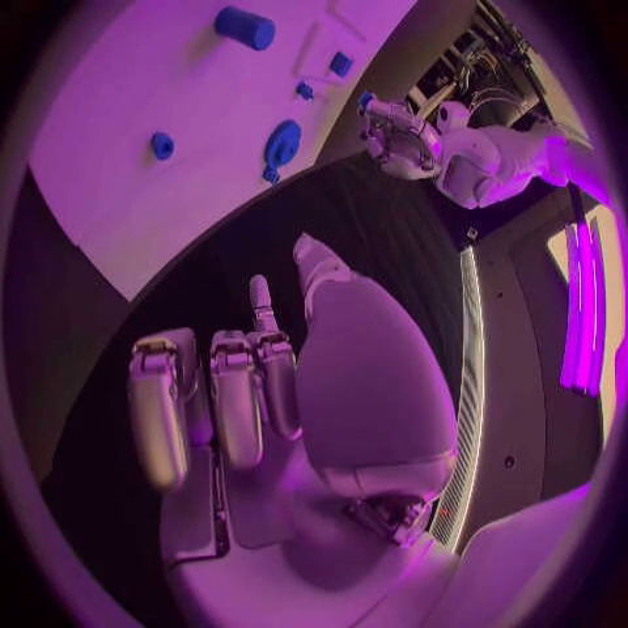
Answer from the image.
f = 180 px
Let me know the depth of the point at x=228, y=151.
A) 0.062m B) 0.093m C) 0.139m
C
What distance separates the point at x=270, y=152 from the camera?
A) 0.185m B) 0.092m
A
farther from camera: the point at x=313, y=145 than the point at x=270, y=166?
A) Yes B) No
A
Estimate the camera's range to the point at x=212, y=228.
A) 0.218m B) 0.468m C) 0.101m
A
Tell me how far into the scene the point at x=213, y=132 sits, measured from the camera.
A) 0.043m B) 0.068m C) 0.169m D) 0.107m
D
